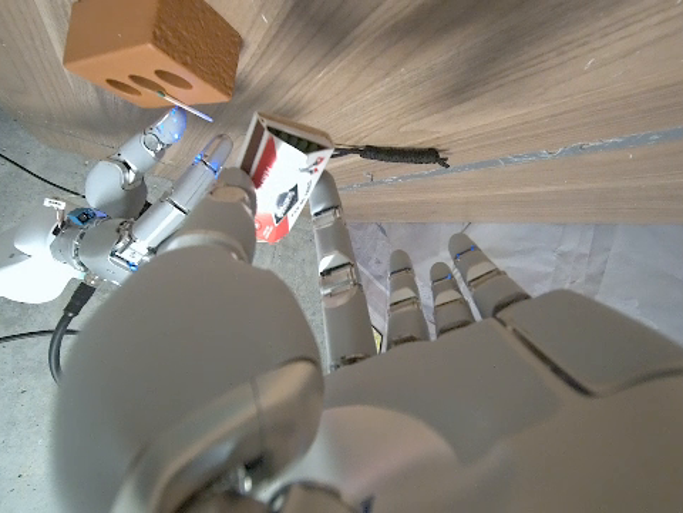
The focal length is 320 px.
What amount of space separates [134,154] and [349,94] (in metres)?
0.174

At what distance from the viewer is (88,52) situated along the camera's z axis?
18.5cm

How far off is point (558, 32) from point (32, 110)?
0.645m

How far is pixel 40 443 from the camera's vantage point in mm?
786

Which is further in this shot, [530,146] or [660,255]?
[660,255]

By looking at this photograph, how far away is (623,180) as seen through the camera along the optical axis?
11.58 inches

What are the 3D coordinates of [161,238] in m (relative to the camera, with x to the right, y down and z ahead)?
(-0.134, -0.012, 0.244)

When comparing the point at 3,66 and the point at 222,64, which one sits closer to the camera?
the point at 222,64

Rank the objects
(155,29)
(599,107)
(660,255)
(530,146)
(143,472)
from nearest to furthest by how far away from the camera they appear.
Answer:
1. (143,472)
2. (155,29)
3. (599,107)
4. (530,146)
5. (660,255)

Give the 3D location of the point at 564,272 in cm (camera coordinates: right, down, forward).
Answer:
(34.7, 2.3, 47.6)

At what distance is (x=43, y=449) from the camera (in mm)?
789

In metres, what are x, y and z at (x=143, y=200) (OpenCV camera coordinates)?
(-0.179, -0.047, 0.298)

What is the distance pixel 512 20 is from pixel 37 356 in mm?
1071

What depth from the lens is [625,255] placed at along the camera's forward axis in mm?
418

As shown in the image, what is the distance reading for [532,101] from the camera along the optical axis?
207 millimetres

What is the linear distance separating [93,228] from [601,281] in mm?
603

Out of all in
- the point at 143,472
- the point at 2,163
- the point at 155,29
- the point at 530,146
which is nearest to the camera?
the point at 143,472

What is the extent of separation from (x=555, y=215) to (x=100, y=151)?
84.7cm

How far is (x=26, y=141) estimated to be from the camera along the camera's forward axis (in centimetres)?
74.2

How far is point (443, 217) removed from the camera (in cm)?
62.9

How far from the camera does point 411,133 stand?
0.962 feet

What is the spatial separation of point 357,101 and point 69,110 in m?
0.423

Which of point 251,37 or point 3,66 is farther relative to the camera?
point 3,66
